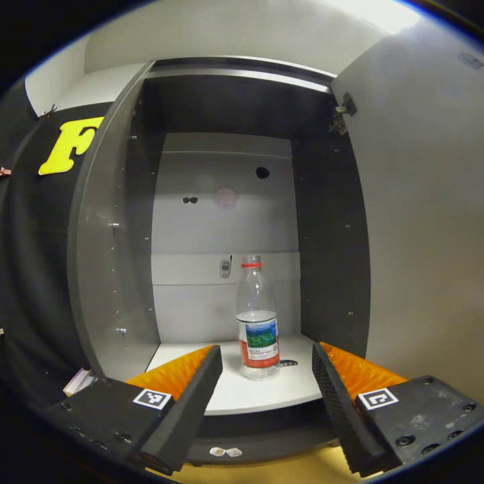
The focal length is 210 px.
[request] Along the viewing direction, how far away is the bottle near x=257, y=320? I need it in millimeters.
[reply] Depth: 289 millimeters.
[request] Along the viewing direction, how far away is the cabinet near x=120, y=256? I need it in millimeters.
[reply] Depth: 259 millimeters.
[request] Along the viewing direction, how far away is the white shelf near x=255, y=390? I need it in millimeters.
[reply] Depth: 252 millimeters.
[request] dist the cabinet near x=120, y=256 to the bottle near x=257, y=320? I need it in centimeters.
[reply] They're about 22 centimeters apart.
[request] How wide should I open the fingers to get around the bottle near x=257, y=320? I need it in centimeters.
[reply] 6 centimeters wide.
